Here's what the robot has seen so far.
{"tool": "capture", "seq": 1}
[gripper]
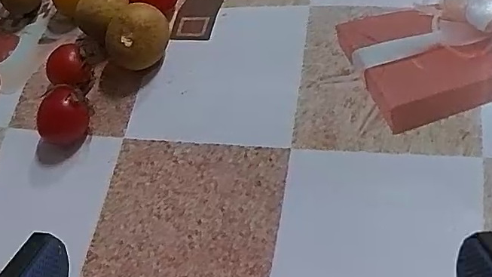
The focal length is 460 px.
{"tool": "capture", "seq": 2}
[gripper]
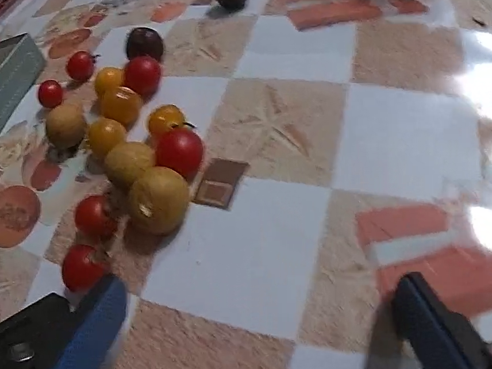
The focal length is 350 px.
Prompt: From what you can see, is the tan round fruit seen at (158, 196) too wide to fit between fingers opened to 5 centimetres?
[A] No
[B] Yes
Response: [A]

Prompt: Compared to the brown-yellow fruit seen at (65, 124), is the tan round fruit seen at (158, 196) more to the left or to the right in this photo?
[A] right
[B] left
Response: [A]

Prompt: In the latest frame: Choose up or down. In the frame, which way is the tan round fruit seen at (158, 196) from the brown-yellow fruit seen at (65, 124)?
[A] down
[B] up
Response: [A]

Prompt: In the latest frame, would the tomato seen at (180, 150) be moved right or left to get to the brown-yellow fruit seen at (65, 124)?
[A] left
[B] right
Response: [A]

